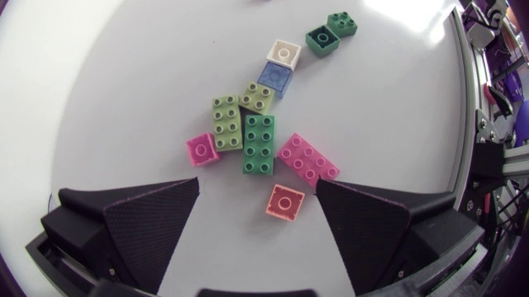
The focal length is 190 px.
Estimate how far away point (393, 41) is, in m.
0.199
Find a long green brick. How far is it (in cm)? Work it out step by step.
Position in the image: (258, 159)
Opposite edges: (258, 115), (258, 174)
Span in the image = 174 − 115 = 59 px
Actual span ≈ 6.1 cm
Depth = focal length × actual span ÷ span in the image = 190 × 6.1 ÷ 59 = 19.6 cm
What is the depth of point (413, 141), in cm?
17.5
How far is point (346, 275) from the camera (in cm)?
16.3
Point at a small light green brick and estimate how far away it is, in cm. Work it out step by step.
Position in the image: (226, 115)
Opposite edges: (224, 96), (229, 149)
Span in the image = √((229 − 224)² + (149 − 96)²) = 53 px
Actual span ≈ 6.0 cm
Depth = focal length × actual span ÷ span in the image = 190 × 6.0 ÷ 53 = 21.5 cm
